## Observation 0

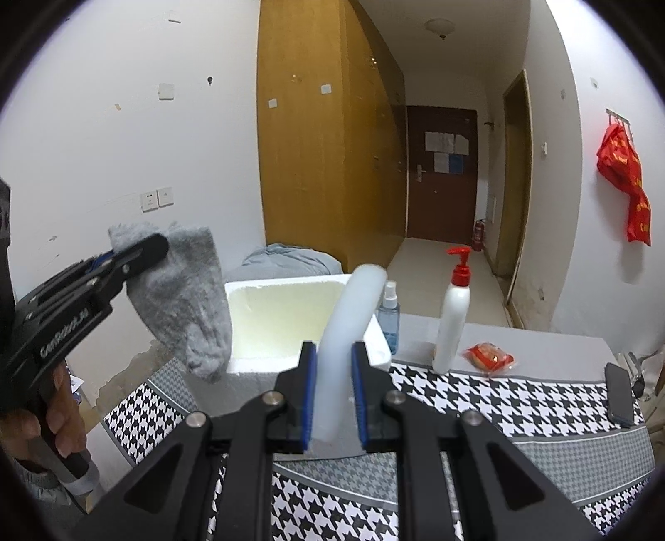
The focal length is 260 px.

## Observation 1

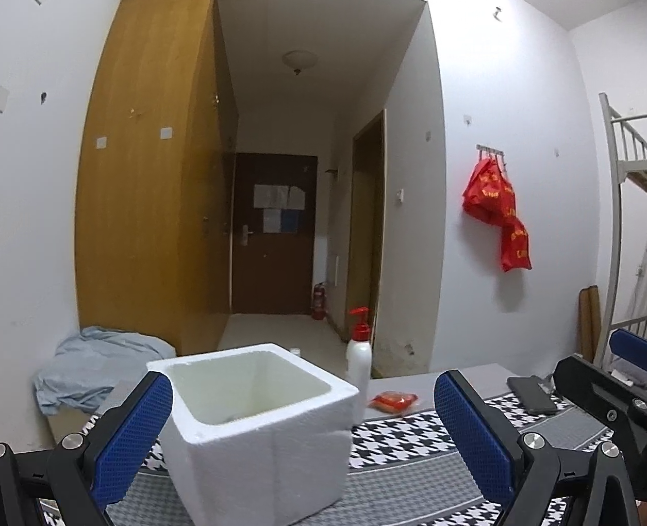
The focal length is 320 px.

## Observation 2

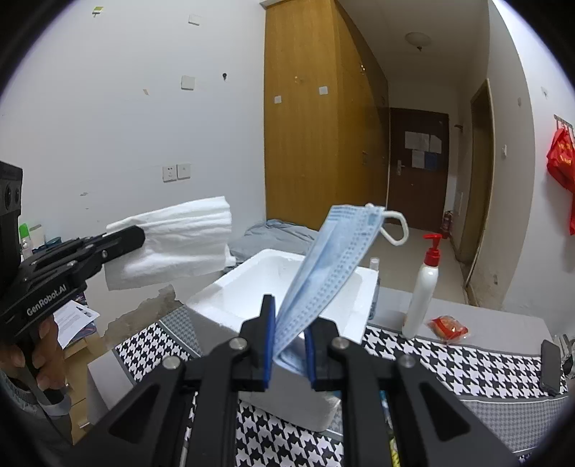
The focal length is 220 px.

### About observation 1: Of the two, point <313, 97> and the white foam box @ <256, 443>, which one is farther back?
Point <313, 97>.

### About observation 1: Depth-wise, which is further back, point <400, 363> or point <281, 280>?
Point <281, 280>.

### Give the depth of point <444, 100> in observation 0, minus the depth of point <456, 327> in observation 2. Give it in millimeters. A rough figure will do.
2392 millimeters.

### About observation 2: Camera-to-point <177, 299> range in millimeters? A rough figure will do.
Approx. 1188 millimeters.

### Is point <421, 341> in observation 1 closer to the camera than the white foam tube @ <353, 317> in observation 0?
Nope.

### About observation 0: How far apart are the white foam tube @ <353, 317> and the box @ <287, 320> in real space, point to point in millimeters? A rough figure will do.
Approx. 217 millimeters.

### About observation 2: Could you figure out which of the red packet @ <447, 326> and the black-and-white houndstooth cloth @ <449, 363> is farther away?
The red packet.

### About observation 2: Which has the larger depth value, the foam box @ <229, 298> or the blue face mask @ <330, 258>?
The foam box.

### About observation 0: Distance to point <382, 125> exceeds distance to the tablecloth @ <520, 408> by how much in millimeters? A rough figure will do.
Approx. 1642 millimeters.

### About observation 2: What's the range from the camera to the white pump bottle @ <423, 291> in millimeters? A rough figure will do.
Approx. 312 millimeters.

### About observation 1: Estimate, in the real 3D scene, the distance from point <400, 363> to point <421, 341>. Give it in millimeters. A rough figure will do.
Approx. 298 millimeters.

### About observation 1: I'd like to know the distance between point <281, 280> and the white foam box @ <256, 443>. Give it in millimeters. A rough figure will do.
Approx. 3852 millimeters.

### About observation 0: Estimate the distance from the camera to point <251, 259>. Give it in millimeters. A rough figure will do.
Approx. 1544 millimeters.

